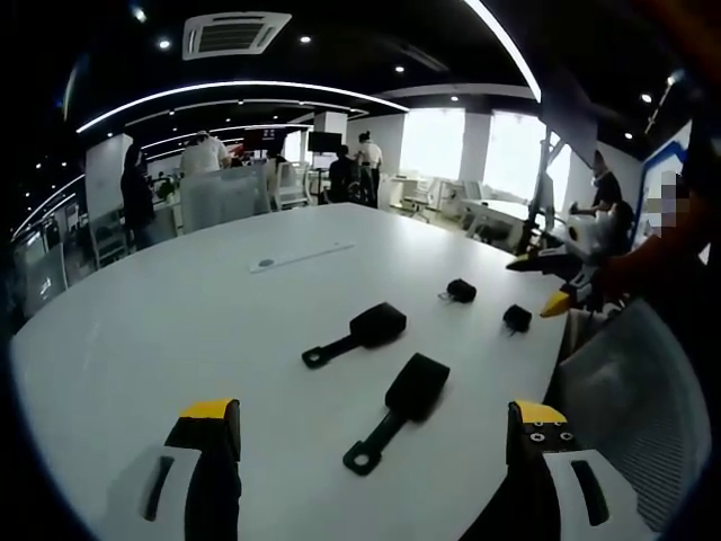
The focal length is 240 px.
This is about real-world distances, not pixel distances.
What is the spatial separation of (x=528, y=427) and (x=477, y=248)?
77.6 cm

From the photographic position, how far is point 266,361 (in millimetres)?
291

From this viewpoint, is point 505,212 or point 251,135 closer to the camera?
point 505,212

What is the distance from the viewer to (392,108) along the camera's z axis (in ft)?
14.422

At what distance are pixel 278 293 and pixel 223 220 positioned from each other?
0.763 meters

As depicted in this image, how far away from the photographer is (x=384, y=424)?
0.226 meters

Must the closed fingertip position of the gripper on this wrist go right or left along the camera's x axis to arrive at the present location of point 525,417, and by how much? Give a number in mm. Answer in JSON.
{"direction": "right", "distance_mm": 61}

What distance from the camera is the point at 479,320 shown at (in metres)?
0.401

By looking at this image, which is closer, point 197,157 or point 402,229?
point 402,229

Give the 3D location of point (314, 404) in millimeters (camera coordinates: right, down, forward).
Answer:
(-66, 130, 245)

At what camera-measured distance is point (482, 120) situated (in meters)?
3.227

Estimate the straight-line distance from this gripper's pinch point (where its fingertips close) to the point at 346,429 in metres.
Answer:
0.141

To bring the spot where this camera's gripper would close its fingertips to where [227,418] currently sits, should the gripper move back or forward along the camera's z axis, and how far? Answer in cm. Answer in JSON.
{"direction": "back", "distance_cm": 4.2}

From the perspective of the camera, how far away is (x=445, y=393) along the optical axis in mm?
266

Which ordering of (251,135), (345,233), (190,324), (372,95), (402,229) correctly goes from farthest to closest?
(372,95), (251,135), (402,229), (345,233), (190,324)

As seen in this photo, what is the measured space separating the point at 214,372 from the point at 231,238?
0.614 metres

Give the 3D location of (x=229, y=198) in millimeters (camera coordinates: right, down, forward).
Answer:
(-672, -424, 915)

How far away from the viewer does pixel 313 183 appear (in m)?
3.679

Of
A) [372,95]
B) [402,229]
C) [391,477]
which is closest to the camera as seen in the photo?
[391,477]

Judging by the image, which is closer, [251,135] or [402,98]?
[251,135]

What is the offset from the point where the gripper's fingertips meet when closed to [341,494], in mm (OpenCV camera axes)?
(-32, 127, 42)

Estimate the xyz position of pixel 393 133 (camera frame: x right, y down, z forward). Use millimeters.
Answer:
(468, -3566, 4629)

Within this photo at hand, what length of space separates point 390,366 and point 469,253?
1.777 feet

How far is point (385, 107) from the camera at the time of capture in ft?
14.637

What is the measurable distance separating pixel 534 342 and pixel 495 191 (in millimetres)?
4040

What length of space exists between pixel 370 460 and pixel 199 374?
245mm

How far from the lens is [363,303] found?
1.404ft
